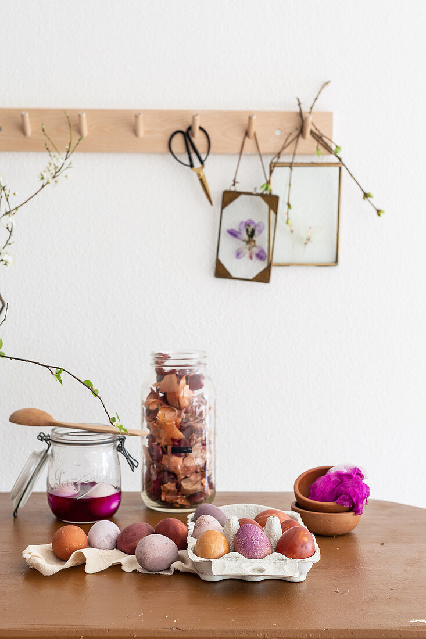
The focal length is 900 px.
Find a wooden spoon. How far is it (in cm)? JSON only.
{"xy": [51, 422], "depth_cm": 128.6}
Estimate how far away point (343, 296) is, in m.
1.577
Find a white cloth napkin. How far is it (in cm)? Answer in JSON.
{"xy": [94, 560], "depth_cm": 109.7}
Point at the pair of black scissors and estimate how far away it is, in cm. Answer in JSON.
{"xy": [190, 157], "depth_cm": 152.8}
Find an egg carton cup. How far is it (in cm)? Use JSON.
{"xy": [243, 563], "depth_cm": 103.7}
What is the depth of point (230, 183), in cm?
155.9
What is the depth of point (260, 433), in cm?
157.7
